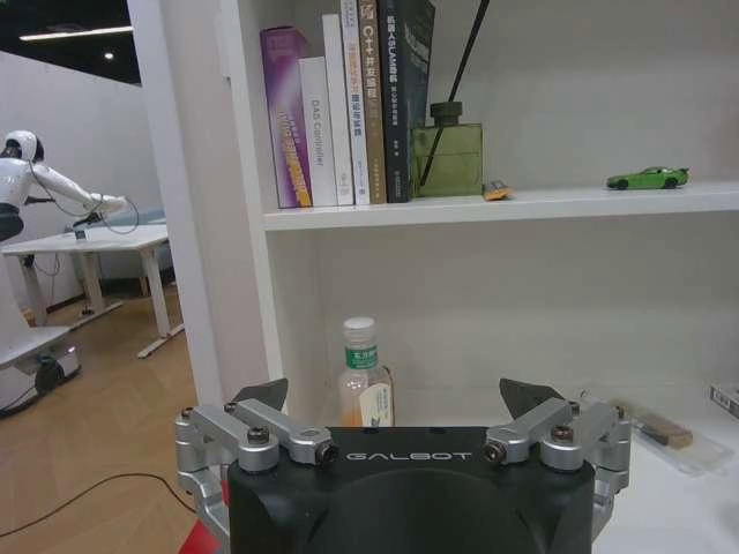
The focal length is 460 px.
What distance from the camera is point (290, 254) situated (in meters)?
0.610

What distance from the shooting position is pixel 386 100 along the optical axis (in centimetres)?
51.3

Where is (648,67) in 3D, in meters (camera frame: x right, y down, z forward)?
(0.390, -0.305, 0.637)

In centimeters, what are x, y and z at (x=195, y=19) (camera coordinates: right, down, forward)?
(-26.9, -40.5, 69.0)

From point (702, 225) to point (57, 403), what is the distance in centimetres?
284.1

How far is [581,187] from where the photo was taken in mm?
629

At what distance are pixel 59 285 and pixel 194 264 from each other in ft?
12.756

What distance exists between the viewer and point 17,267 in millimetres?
3328

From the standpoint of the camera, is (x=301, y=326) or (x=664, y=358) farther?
(x=664, y=358)

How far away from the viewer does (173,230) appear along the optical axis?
0.778m

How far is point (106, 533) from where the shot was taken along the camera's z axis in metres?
1.513

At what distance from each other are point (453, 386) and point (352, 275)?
264 mm

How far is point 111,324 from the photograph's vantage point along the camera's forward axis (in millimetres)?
3487

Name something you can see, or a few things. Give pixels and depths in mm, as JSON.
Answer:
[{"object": "reed diffuser", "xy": [449, 156], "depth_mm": 579}, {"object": "orange-drink bottle", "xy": [366, 382], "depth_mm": 565}, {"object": "tiny green toy car", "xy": [647, 178], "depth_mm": 521}]

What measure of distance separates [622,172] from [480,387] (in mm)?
411

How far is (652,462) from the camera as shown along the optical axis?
1.923 ft

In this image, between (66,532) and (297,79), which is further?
(66,532)

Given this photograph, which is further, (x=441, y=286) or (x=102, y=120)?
(x=102, y=120)
